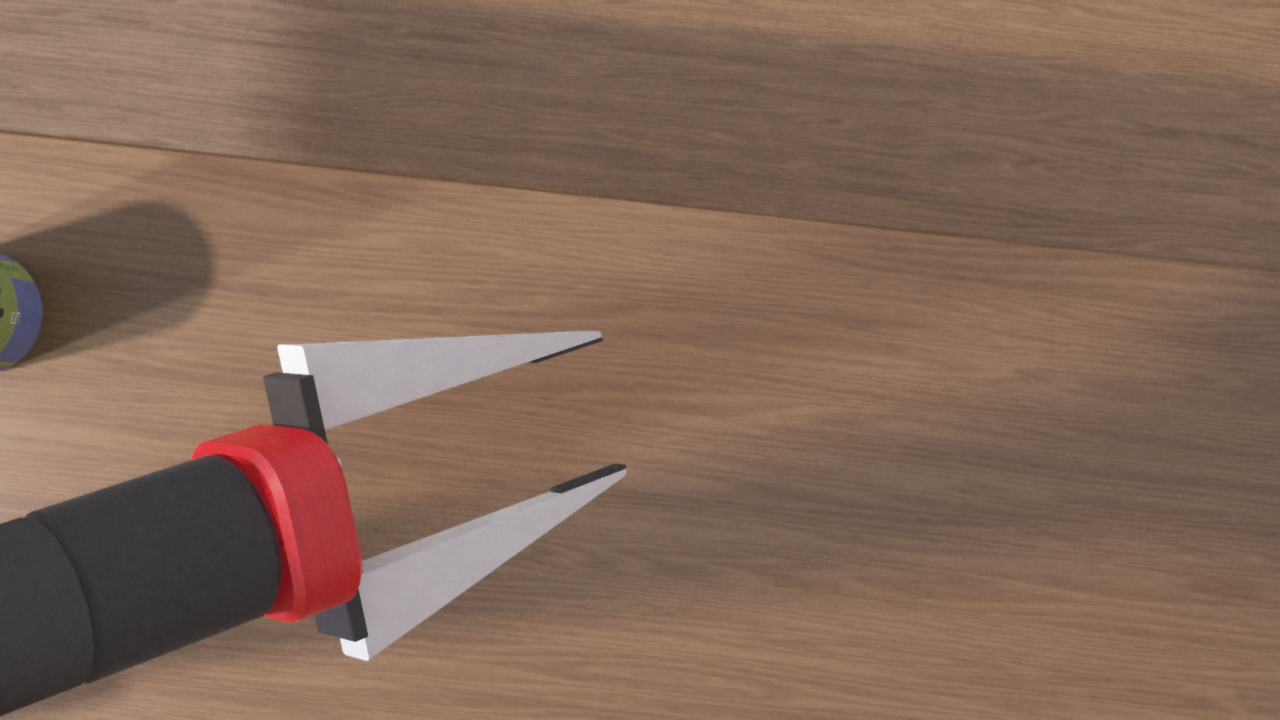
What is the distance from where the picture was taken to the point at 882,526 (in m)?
1.08

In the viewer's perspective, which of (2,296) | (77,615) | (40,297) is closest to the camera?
(77,615)

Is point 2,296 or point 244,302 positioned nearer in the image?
point 2,296

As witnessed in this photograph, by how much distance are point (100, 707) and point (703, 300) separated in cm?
38.8

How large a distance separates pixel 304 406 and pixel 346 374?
0.80 inches

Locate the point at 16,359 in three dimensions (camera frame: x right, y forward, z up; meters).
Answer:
(-0.330, 1.073, 0.000)

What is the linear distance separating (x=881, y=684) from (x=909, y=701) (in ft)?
0.06

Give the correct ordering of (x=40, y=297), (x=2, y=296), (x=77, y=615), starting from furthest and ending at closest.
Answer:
(x=40, y=297) > (x=2, y=296) > (x=77, y=615)

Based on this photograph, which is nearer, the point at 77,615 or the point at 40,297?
the point at 77,615

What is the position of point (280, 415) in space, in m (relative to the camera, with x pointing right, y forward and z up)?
(-0.115, 0.646, -0.018)

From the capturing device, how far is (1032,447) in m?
1.08

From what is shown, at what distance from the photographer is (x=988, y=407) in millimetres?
1084

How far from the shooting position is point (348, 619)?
2.124ft

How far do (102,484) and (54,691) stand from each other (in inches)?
20.24

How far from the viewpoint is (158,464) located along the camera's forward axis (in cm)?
108.3

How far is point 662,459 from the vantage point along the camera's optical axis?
108.3cm

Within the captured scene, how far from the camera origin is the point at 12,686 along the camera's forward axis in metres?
0.56

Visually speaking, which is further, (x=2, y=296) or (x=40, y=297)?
(x=40, y=297)

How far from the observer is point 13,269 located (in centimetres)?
105.6

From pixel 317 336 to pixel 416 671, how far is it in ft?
0.61

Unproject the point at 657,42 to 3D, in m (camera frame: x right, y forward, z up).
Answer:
(0.016, 1.805, 0.283)

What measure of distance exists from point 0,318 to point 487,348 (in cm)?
42.1

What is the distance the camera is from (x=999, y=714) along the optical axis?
3.544 ft
